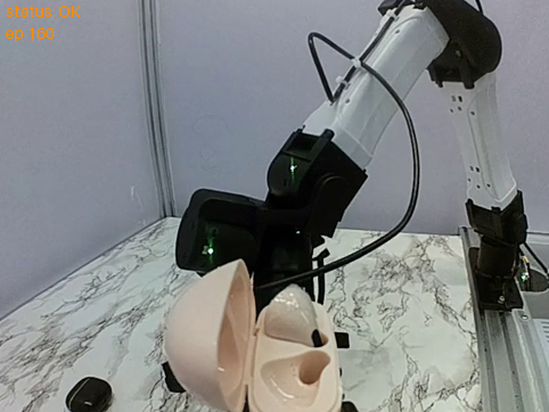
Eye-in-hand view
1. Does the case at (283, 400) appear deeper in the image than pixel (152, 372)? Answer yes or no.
no
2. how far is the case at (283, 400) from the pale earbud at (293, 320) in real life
approx. 2.2 cm
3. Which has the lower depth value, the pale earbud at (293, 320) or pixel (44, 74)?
the pale earbud at (293, 320)
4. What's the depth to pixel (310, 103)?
approx. 79.6 cm
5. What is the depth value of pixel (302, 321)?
approx. 9.2 cm
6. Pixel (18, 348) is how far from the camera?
approx. 44.8 cm
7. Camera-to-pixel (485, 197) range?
approx. 47.2 cm
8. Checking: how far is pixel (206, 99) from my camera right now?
approx. 88.2 cm
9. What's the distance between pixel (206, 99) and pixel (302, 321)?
approx. 85.6 cm
